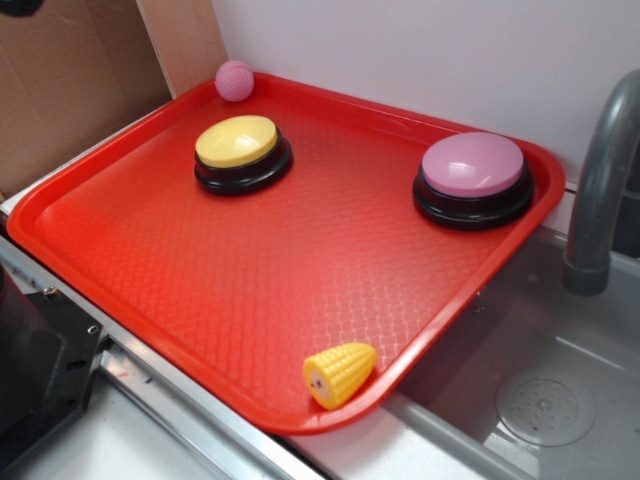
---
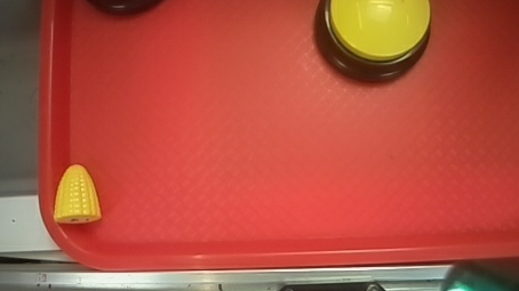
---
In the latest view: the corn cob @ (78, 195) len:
4.9 cm.
